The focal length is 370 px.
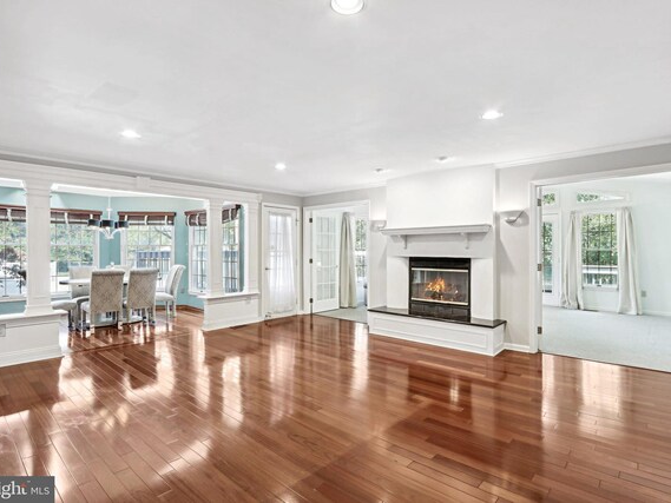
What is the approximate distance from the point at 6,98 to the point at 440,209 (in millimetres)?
4710

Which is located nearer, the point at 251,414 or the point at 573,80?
the point at 573,80

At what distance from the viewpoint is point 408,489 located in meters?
2.02

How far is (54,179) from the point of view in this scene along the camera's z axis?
4.79 metres

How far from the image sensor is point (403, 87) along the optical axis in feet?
8.62

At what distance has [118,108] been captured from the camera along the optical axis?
3104 mm

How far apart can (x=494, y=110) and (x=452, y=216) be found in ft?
7.55

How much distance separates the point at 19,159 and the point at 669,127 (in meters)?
6.97

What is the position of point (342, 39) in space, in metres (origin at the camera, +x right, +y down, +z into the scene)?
(0.04, -1.17, 2.04)

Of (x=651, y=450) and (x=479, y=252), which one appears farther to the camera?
(x=479, y=252)

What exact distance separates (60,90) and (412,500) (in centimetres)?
354

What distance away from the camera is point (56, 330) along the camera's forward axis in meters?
4.72

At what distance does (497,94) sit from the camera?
2706 millimetres

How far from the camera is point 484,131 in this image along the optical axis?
3.54 m

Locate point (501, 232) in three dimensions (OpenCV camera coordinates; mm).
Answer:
(2234, -253, 4860)

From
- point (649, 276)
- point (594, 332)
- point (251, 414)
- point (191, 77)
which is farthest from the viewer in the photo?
point (649, 276)

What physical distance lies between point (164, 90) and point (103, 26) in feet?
2.50

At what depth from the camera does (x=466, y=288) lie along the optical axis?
5161mm

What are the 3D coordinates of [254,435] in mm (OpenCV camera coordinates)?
(-573, 1306, 2649)

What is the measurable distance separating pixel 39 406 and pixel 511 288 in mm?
5110

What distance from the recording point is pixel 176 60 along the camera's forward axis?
7.58ft

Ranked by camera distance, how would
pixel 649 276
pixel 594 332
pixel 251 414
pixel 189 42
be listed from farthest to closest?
1. pixel 649 276
2. pixel 594 332
3. pixel 251 414
4. pixel 189 42

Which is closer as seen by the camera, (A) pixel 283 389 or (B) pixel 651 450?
(B) pixel 651 450
